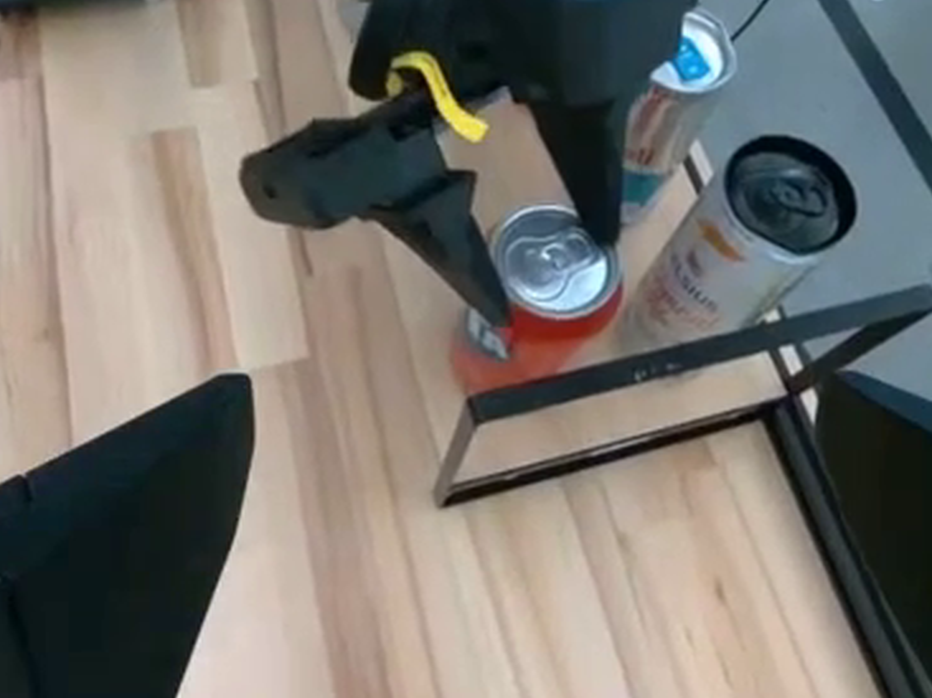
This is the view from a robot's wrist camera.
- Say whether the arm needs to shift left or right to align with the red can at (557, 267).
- right
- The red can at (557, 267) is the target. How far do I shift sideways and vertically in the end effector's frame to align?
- right by 1.0 in, then down by 2.6 in
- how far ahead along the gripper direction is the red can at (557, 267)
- 8.7 in
